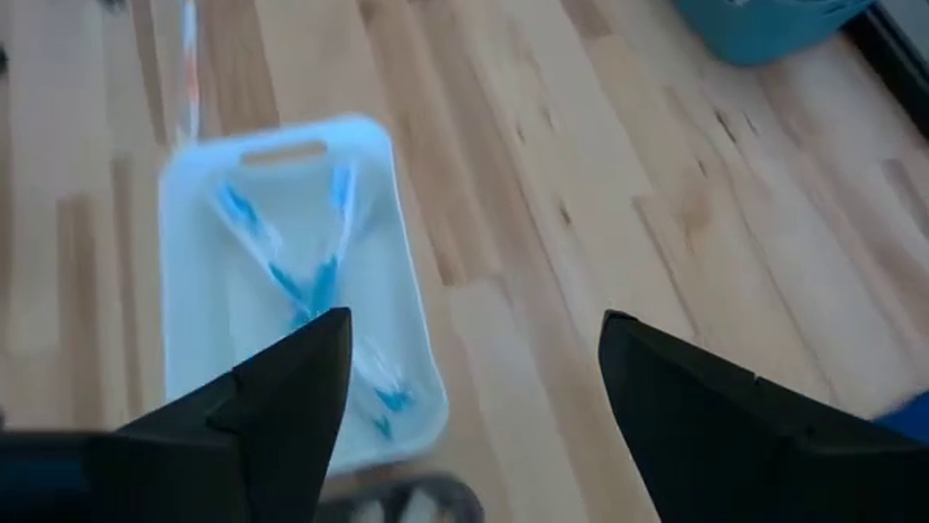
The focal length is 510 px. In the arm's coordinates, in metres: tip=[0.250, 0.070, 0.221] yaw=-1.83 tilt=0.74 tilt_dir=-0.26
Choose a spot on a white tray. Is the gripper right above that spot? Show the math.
White tray: at (227, 314)
Spot straight below the gripper: (451, 399)
Offset right in the picture ≈ -0.150 m
Offset up in the picture ≈ 0.062 m
Picture right, in the arm's axes = (cos(yaw), sin(yaw)) = (cos(-1.83), sin(-1.83)) = (-0.256, -0.967)
Picture up, in the arm's axes = (-sin(yaw), cos(yaw)) = (0.967, -0.256)
Move = offset right × picture right + offset up × picture up = -0.150 × (-0.256, -0.967) + 0.062 × (0.967, -0.256) = (0.098, 0.129) m
New position = tip + move = (0.250, 0.070) + (0.098, 0.129) = (0.348, 0.199) m
Length of the move = √(0.098² + 0.129²) = 0.162 m
Lined up (within 0.02 m)? 0.162 ≥ 0.02, so no
